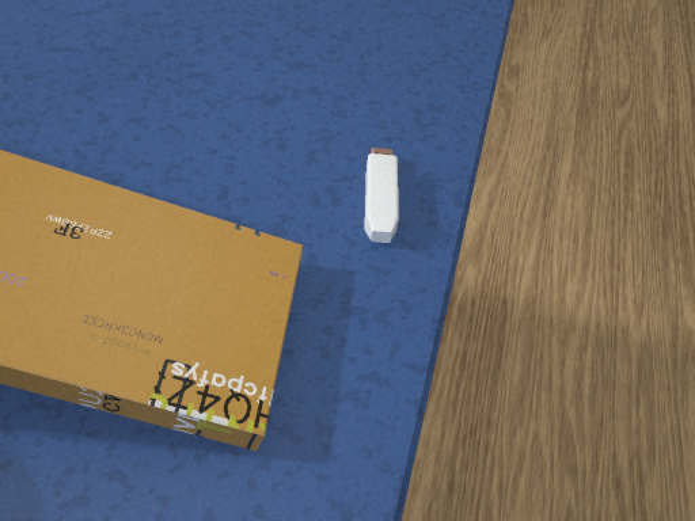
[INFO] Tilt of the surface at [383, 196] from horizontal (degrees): 0°
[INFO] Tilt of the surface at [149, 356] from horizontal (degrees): 14°
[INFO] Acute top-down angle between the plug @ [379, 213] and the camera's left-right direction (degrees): 88°
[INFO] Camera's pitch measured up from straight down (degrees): 43°
